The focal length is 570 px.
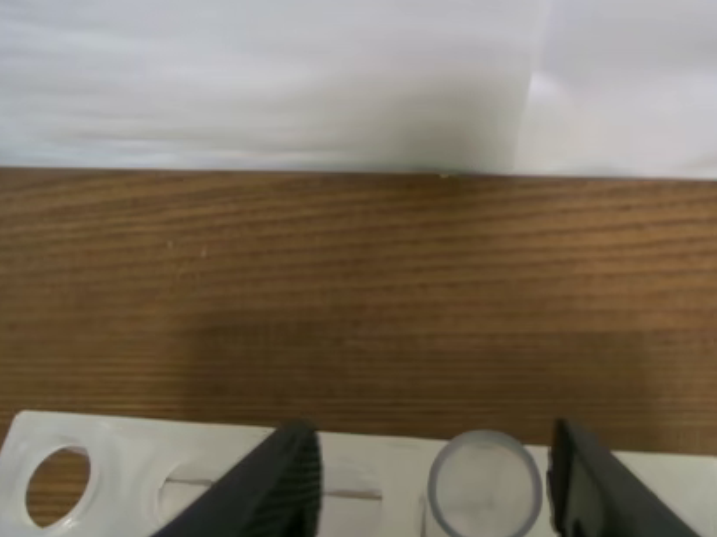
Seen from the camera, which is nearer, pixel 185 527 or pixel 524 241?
pixel 185 527

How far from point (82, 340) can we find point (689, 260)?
10.39 inches

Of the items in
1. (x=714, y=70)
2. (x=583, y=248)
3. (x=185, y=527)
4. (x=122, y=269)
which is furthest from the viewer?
(x=122, y=269)

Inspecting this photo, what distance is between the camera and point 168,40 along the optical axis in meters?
0.229

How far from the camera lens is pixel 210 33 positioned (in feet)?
0.730

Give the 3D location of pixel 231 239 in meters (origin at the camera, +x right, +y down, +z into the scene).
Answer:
(-0.057, -0.013, 0.271)

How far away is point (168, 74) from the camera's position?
0.244 meters

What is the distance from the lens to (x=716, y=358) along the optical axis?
0.212 m

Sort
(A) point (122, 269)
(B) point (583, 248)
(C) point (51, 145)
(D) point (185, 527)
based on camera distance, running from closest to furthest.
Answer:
(D) point (185, 527), (B) point (583, 248), (A) point (122, 269), (C) point (51, 145)

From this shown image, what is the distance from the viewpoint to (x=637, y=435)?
8.00 inches

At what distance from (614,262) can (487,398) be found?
85mm

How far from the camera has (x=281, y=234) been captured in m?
0.269

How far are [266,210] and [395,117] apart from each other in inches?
2.99

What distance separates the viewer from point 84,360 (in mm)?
251

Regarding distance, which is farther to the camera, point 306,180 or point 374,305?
point 306,180

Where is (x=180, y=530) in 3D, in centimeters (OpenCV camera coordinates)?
(-2.1, 3.1, 7.0)

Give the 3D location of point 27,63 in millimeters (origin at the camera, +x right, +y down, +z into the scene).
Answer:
(-133, -83, 251)

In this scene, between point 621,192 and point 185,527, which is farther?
point 621,192

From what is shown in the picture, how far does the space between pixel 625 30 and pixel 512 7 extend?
0.139 ft

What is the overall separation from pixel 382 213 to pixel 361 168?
27mm

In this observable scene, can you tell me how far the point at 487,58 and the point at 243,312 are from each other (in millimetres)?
144

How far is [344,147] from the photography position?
0.268 m

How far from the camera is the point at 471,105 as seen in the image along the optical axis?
0.234m
